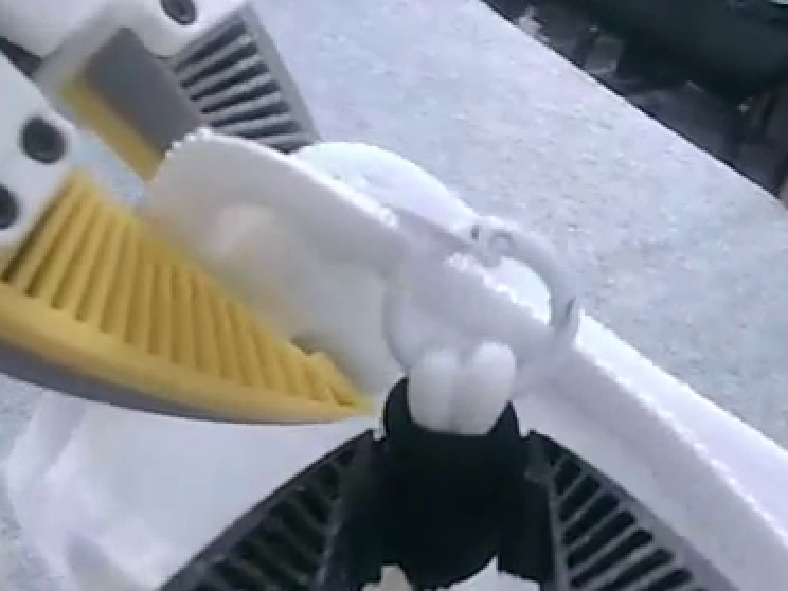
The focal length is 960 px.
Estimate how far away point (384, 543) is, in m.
0.124
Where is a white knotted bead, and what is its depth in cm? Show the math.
Position in the image: (464, 386)
Endpoints: (407, 388), (513, 388)
Size in pixels = 513 - 407 = 106 px
True size ≈ 1.4 cm
Depth = focal length · true size / size in pixels = 960 · 1.4 / 106 = 12.7 cm
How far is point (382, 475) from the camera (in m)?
0.124
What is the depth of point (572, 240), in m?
0.560
